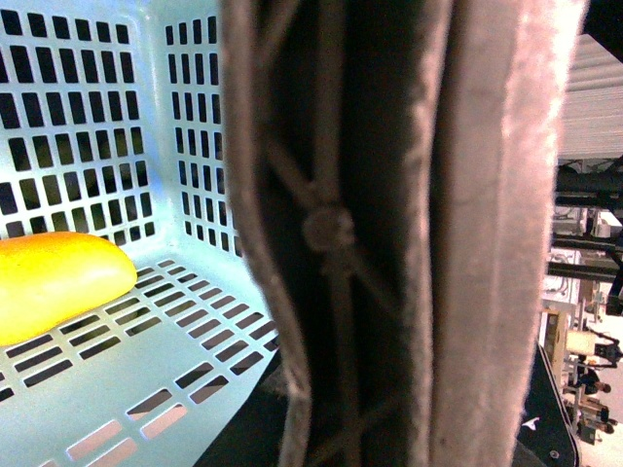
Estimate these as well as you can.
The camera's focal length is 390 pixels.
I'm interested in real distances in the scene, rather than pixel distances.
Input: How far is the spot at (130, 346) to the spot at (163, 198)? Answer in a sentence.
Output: I get 142mm.
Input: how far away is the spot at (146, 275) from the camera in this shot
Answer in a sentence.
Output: The camera is 322mm from the spot at (146, 275).
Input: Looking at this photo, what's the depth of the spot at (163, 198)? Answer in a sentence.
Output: The spot at (163, 198) sits about 345mm away.
